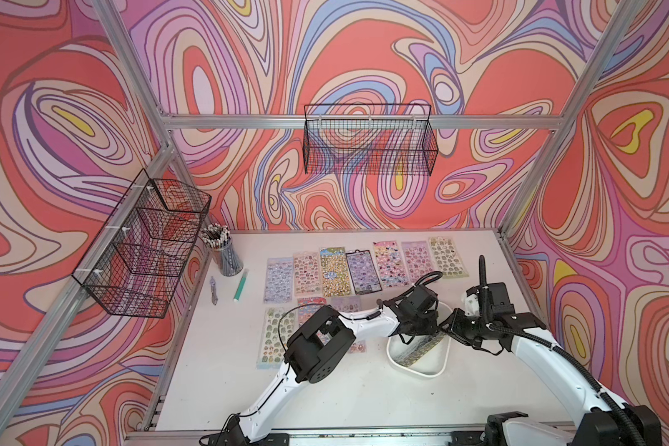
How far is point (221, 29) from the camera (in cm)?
75.8
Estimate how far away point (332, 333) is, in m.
0.61
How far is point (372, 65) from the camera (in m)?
0.83
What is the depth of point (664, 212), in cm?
63.7
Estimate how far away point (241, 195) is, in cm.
113.8
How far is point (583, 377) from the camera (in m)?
0.47
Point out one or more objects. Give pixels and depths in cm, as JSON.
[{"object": "blue grey pen", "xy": [212, 283], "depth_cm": 105.4}, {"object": "mesh pen cup with pens", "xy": [217, 239], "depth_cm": 95.6}]
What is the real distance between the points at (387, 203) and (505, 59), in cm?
54.6
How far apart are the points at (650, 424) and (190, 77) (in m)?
1.17
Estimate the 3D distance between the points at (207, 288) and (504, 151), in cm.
110.2
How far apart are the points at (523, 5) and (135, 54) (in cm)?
96.2
